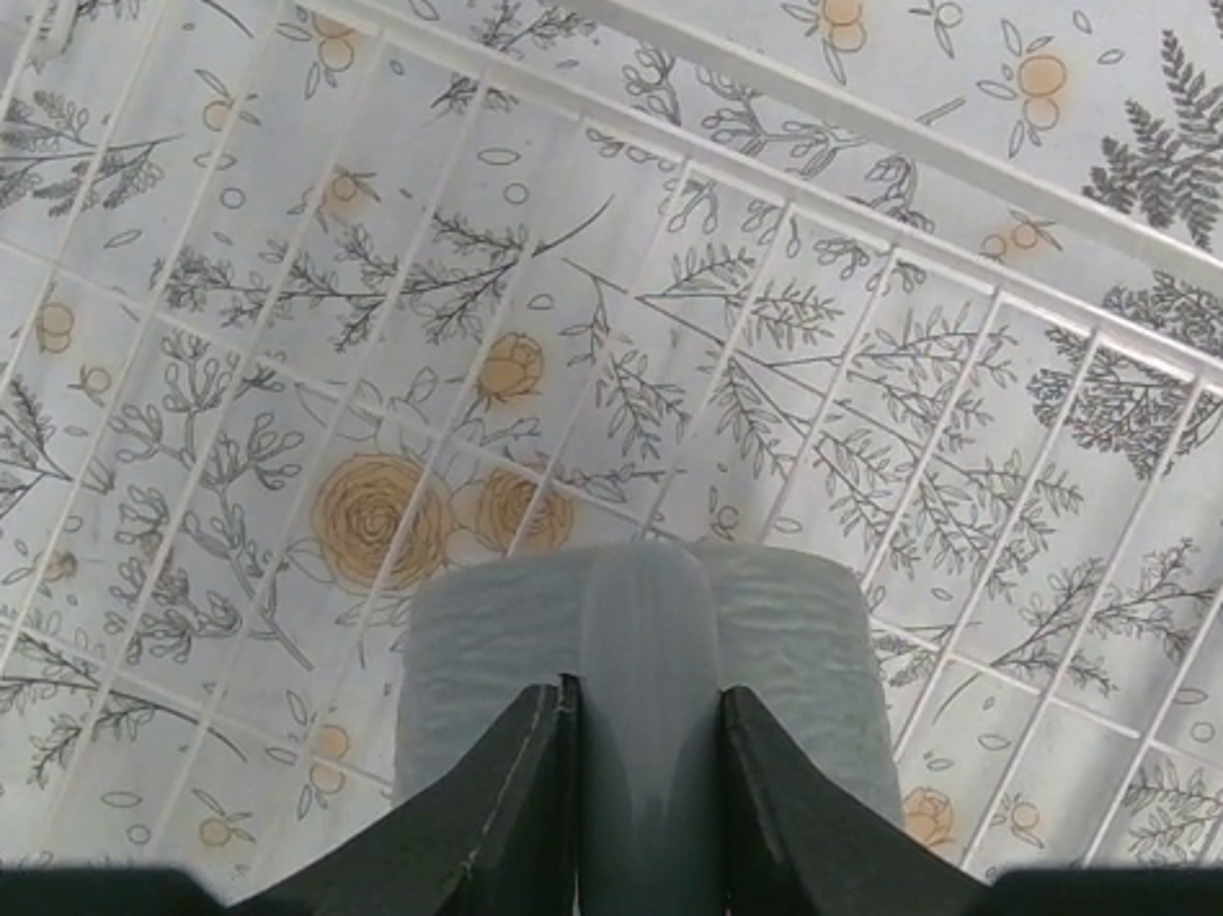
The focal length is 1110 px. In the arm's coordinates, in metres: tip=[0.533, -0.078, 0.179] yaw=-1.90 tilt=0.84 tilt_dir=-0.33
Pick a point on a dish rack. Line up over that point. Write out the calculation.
Dish rack: at (179, 313)
Going straight down, the gripper lands at: (644, 695)
Gap right in the picture ≈ -0.133 m
Gap up in the picture ≈ 0.079 m
Picture right, in the arm's axes = (cos(yaw), sin(yaw)) = (cos(-1.90), sin(-1.90)) = (-0.323, -0.946)
Picture up, in the arm's axes = (-sin(yaw), cos(yaw)) = (0.946, -0.323)
Move = gap right × picture right + gap up × picture up = -0.133 × (-0.323, -0.946) + 0.079 × (0.946, -0.323) = (0.118, 0.100) m
Target = tip + move = (0.533, -0.078) + (0.118, 0.100) = (0.651, 0.022) m
Distance to move = √(0.118² + 0.100²) = 0.155 m
Already lined up (within 0.02 m)? 0.155 ≥ 0.02, so no
